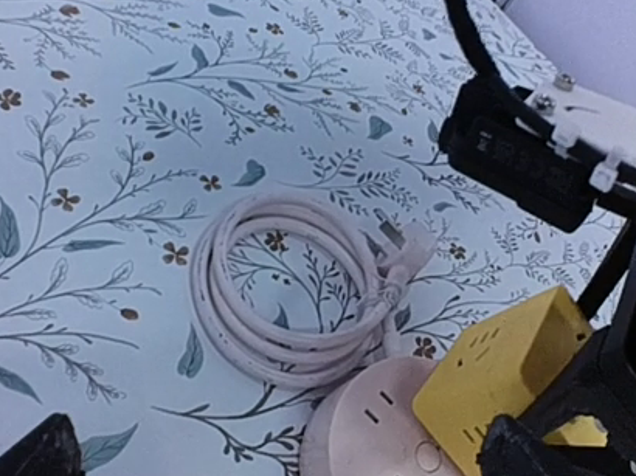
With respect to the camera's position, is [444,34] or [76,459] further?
[444,34]

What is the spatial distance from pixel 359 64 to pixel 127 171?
0.252 metres

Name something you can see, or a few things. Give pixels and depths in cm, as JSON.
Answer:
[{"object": "cube", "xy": [504, 379], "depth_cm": 17.6}]

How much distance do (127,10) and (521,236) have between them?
1.156ft

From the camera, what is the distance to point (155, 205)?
0.881 ft

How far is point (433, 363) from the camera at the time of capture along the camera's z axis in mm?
252

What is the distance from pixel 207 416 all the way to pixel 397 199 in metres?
0.202

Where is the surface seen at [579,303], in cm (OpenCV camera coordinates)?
(11.1, 3.0, 20.7)

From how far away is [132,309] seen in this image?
23.0 centimetres

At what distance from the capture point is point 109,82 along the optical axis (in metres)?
0.301

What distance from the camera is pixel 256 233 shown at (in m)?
0.288

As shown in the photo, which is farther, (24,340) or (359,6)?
(359,6)

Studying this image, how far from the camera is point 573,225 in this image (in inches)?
5.88

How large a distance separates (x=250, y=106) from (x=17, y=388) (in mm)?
235

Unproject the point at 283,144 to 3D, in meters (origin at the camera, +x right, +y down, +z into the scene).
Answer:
(-0.023, -0.060, 0.339)

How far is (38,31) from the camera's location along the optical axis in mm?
299

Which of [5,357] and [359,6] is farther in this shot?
[359,6]

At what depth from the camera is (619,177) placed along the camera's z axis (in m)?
0.120
